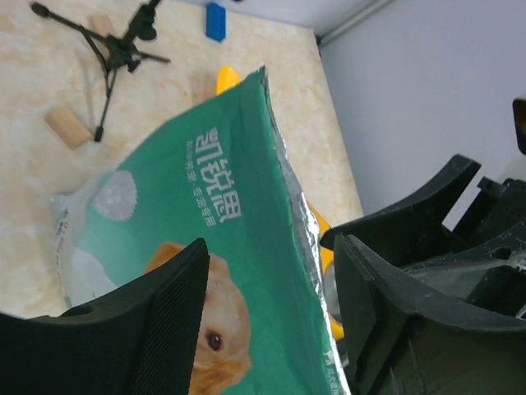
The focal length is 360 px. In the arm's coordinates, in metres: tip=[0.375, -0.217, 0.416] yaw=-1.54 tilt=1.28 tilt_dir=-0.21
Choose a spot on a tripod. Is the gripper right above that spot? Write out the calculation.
Tripod: pixel (114, 49)
Spot straight below the gripper: (71, 290)
Offset right in the image ≈ -0.018 m (measured parallel to the ground, though from here the point appears right of the landing spot)
Offset up in the image ≈ 0.299 m
Image right, in the arm's axes = (cos(yaw), sin(yaw)) = (cos(-1.54), sin(-1.54)) = (0.031, -1.000)
Image up, in the arm's axes = (-sin(yaw), cos(yaw)) = (1.000, 0.031)
Move = offset right × image right + offset up × image up = -0.018 × (0.031, -1.000) + 0.299 × (1.000, 0.031) = (0.298, 0.027) m
Goal = tip + move = (0.375, -0.217) + (0.298, 0.027) = (0.673, -0.190) m
Length of the move = √(0.298² + 0.027²) = 0.299 m
Lined up (within 0.02 m)? 0.299 ≥ 0.02, so no
